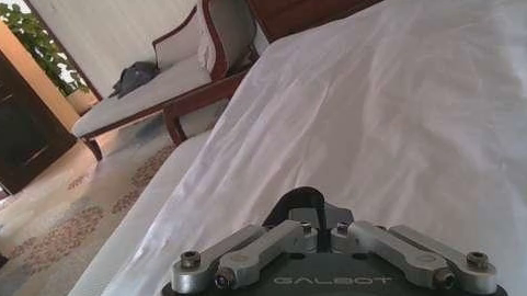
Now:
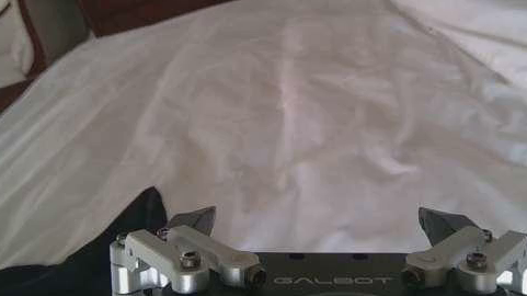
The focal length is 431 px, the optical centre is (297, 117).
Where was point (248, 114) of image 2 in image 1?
[488, 105]
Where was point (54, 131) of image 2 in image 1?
[282, 125]
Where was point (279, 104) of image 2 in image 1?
[524, 93]
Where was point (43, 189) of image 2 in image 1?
[295, 177]
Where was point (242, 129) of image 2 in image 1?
[488, 120]
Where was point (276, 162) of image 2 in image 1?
out of view
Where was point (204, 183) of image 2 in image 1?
[464, 175]
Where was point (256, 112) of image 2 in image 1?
[498, 102]
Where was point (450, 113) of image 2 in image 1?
out of view
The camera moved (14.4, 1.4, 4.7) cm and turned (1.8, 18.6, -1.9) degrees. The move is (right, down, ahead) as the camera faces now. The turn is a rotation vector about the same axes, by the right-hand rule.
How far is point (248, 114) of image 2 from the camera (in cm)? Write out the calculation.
In image 1: (488, 105)
Lens distortion: small
With the camera's turn undone = (488, 105) rotated by (-1.8, -18.6, 1.9) degrees = (337, 123)
Parallax in x = 337 − 248 = 89 px
Pixels from centre = 337 − 297 = 40 px
Depth = (focal length × move right − pixels from centre × move ahead) / parallax = (431 × 14.4 − 40 × 4.7) / 89 = (6206.4 − 188) / 89 = 6018.4 / 89 = 67.6 cm
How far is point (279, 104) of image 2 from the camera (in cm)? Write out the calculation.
In image 1: (524, 93)
Lens distortion: small
With the camera's turn undone = (524, 93) rotated by (-1.8, -18.6, 1.9) degrees = (367, 113)
Parallax in x = 367 − 279 = 88 px
Pixels from centre = 367 − 297 = 70 px
Depth = (focal length × move right − pixels from centre × move ahead) / parallax = (431 × 14.4 − 70 × 4.7) / 88 = (6206.4 − 329) / 88 = 5877.4 / 88 = 66.8 cm
